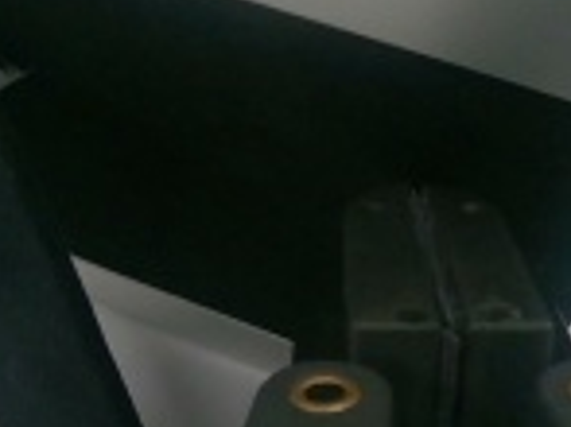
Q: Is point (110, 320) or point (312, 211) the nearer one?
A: point (312, 211)
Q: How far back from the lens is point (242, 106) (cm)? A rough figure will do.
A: 10
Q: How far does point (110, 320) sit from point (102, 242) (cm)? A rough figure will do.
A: 4
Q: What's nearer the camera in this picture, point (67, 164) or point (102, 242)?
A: point (67, 164)
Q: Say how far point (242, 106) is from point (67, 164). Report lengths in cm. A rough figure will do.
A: 5
